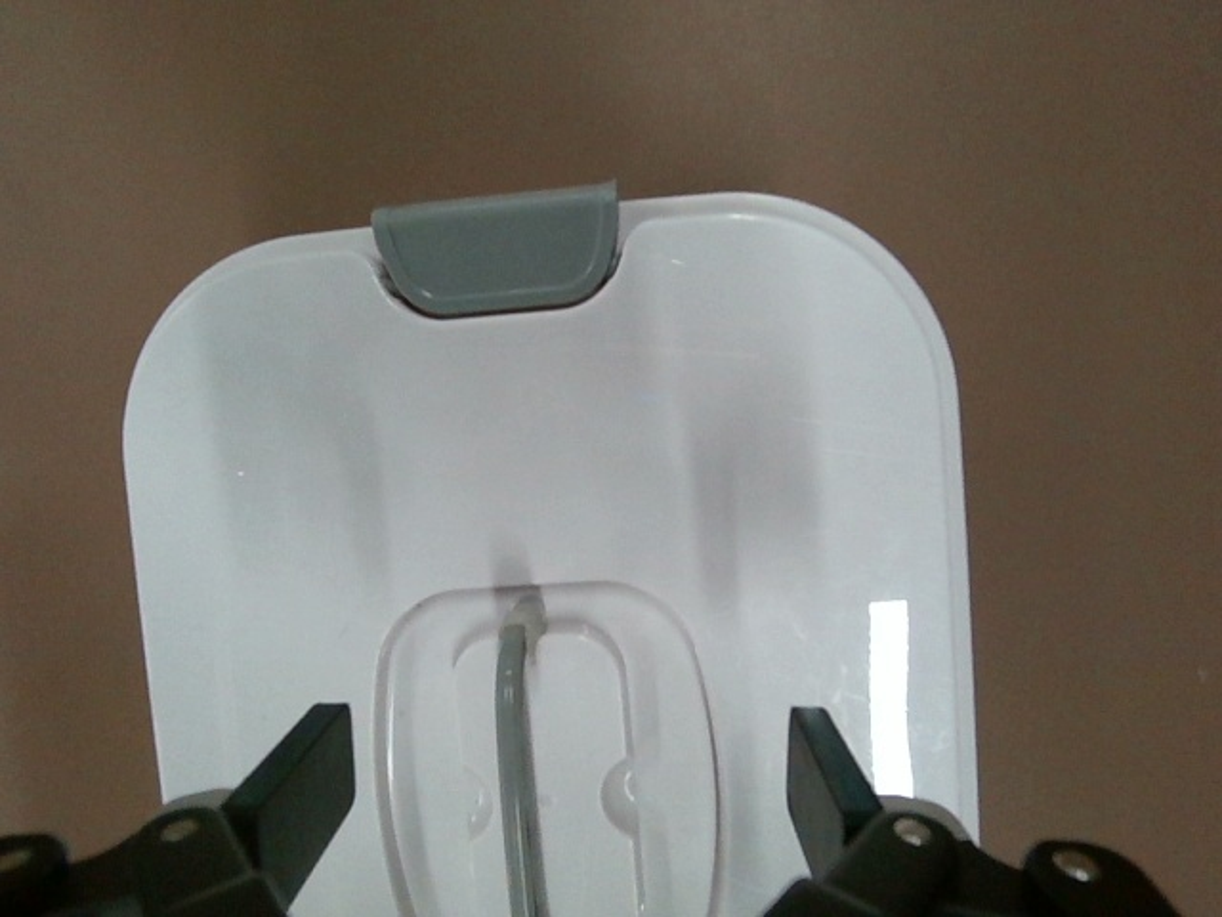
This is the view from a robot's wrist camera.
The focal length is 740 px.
Prompt: Considering the gripper fingers open to 5 cm, is the grey clip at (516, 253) too wide to fit between them?
Response: no

Prompt: The grey clip is the goal: which vertical direction on screen gets the thin grey handle there?
Response: up

Prompt: To reach the grey clip, which vertical direction in the picture must the lid travel?
Response: up

